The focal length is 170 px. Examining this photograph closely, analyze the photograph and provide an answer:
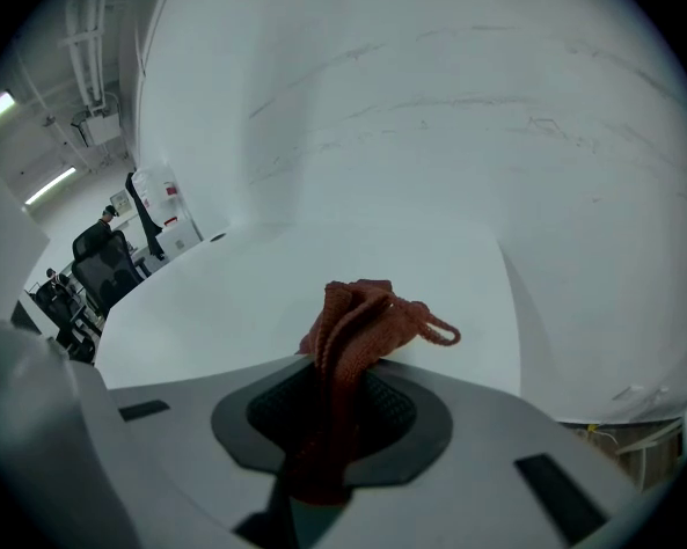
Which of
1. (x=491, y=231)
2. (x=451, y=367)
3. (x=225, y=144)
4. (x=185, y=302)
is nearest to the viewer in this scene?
(x=451, y=367)

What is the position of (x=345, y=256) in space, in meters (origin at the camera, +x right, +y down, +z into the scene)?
(0.004, -0.028, 0.273)

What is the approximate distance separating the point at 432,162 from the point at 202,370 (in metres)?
0.412

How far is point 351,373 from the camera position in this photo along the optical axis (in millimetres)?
77

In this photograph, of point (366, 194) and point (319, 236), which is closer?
point (366, 194)

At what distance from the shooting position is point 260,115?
0.305 meters

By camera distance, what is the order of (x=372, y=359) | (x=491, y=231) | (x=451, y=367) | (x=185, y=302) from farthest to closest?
1. (x=185, y=302)
2. (x=491, y=231)
3. (x=451, y=367)
4. (x=372, y=359)

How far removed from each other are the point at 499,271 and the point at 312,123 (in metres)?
0.398

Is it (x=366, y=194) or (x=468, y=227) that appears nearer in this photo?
(x=468, y=227)

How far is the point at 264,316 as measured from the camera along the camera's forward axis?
0.671 ft

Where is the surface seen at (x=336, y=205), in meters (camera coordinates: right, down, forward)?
(-0.015, -0.149, 0.363)

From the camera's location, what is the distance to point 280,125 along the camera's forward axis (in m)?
0.303

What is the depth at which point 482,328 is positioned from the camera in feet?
0.440

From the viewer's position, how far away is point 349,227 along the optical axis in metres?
0.357

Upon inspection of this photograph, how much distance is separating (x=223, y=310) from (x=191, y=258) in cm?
40.8

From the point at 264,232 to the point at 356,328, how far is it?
465 millimetres

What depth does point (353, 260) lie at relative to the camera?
0.262m

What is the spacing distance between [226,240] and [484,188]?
2.214ft

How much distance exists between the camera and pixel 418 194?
26.3cm

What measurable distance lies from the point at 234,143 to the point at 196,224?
98.8 cm

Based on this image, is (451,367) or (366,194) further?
(366,194)

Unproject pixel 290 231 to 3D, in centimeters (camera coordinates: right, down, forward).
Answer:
(-13.3, -10.9, 42.1)

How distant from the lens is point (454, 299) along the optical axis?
168 mm
